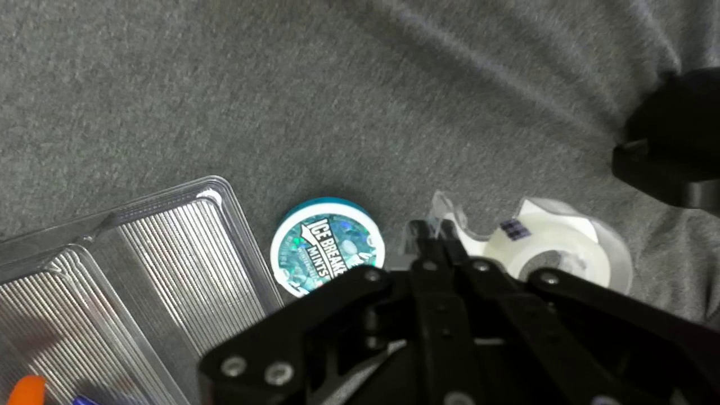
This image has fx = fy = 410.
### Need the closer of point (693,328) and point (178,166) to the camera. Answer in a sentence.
Of point (693,328) and point (178,166), nearest the camera position is point (693,328).

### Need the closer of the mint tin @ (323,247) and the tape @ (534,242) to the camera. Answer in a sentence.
Of the mint tin @ (323,247) and the tape @ (534,242), nearest the camera position is the tape.

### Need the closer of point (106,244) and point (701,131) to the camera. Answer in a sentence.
Of point (106,244) and point (701,131), nearest the camera position is point (701,131).

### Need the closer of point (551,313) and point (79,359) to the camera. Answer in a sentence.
Of point (551,313) and point (79,359), nearest the camera position is point (551,313).

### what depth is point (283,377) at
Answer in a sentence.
Point (283,377) appears at a camera distance of 8.7 centimetres.

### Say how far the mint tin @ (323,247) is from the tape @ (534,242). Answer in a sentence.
Measured point to point, the mint tin @ (323,247) and the tape @ (534,242) are 14.5 centimetres apart.

